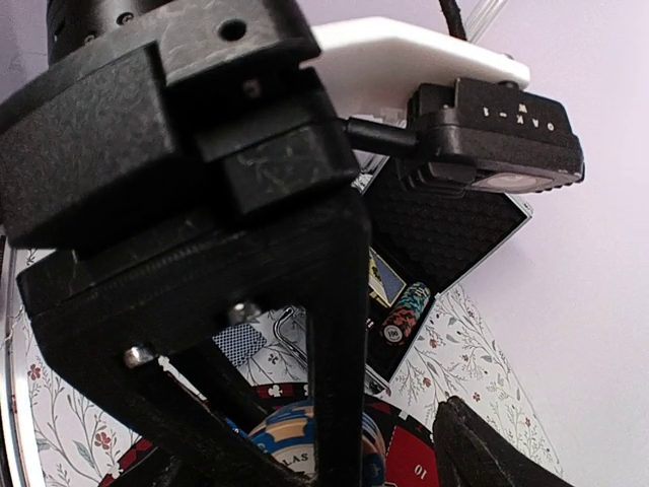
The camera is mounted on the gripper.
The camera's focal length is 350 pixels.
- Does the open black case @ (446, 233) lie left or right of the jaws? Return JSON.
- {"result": "right"}
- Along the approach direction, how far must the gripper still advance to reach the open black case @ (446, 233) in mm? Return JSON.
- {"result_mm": 376}
